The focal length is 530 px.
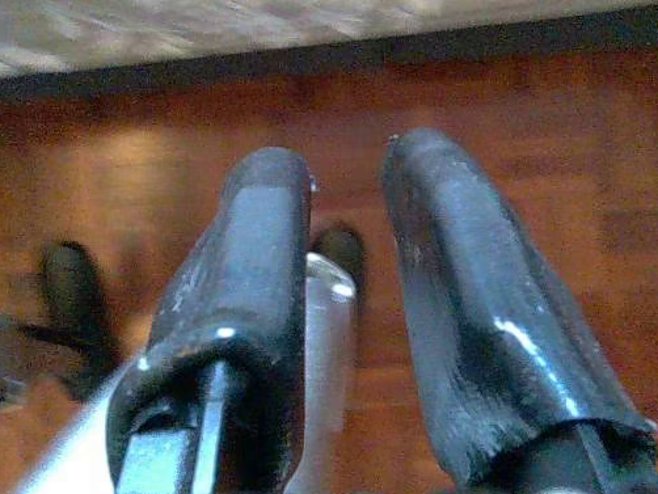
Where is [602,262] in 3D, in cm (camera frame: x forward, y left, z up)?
(67.3, -35.4, -2.0)

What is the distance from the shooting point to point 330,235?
67.0cm

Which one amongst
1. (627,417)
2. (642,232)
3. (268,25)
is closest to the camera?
(627,417)

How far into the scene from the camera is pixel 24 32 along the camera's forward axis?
42.9 centimetres

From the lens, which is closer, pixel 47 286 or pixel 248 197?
pixel 248 197

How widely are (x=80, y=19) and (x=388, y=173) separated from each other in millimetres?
424

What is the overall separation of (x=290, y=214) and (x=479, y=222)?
0.025 m

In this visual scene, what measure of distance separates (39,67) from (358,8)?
0.315 meters

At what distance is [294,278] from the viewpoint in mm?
64

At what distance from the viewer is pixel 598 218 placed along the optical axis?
2.198 feet

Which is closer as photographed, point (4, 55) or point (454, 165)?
point (454, 165)

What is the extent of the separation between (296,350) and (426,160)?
0.035 meters

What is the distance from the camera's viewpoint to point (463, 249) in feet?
0.209

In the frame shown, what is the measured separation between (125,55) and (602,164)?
579 mm

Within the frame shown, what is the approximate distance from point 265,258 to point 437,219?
23 mm

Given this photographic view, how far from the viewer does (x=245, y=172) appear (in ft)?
0.253

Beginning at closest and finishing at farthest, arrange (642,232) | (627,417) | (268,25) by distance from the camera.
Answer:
(627,417), (268,25), (642,232)

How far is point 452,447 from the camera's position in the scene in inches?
2.65

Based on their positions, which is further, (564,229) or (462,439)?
(564,229)

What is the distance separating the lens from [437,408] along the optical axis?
2.77 inches

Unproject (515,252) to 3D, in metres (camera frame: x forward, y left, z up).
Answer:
(0.063, -0.023, -0.001)

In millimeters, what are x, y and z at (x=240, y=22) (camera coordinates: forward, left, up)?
(453, 78, 197)

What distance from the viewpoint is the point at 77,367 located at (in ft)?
1.909
